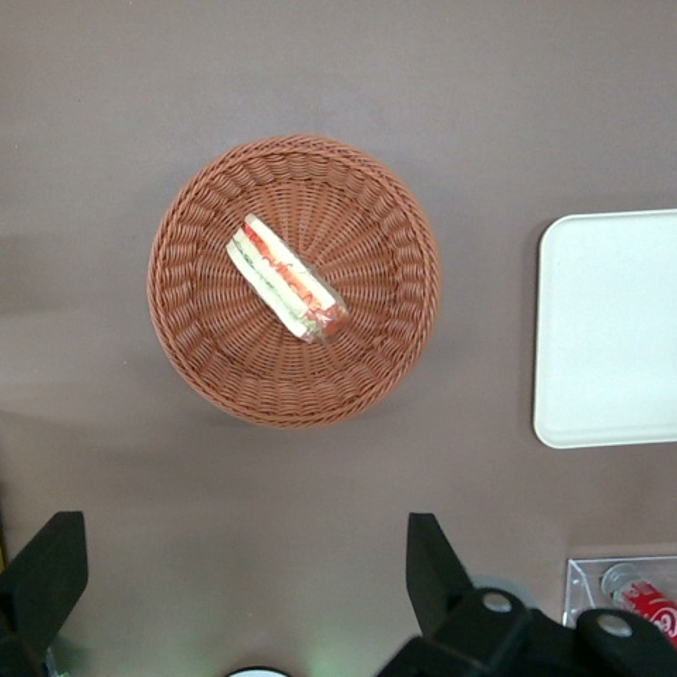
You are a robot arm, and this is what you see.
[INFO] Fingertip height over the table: 18.0 inches
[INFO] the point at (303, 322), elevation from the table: 5.1 inches
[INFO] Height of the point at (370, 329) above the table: 0.7 inches
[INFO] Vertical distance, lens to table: 23.9 inches
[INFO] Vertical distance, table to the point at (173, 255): 1.7 inches
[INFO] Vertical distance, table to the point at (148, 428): 0.0 inches
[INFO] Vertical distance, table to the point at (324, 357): 0.6 inches
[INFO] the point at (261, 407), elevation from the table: 1.8 inches
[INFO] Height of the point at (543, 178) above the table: 0.0 inches
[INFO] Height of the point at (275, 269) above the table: 3.7 inches
